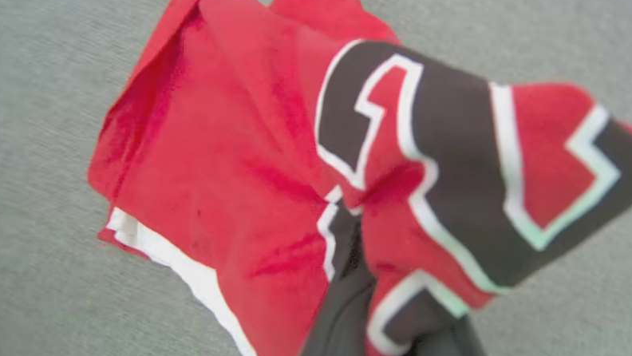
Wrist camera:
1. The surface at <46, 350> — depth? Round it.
The camera is 23 centimetres from the surface at <46, 350>.
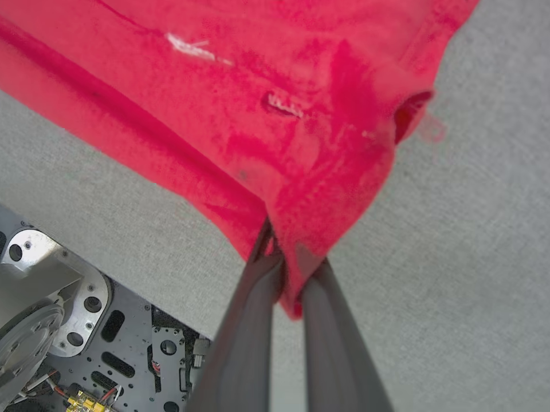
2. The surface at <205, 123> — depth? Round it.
The camera is 14 centimetres from the surface at <205, 123>.
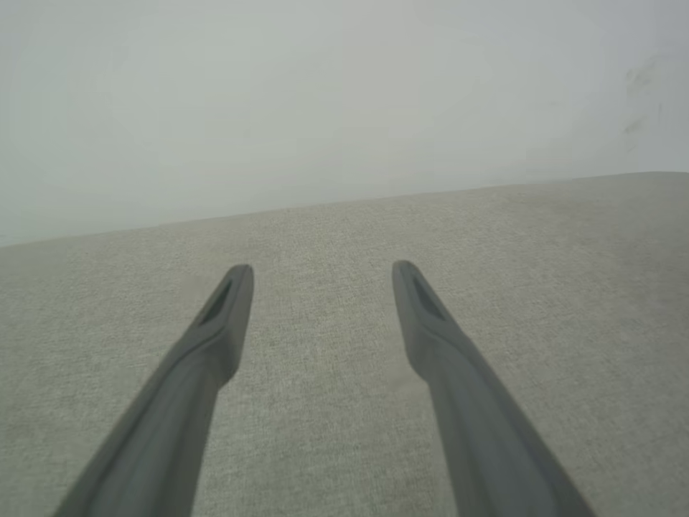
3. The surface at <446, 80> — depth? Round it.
The camera is 52 centimetres from the surface at <446, 80>.
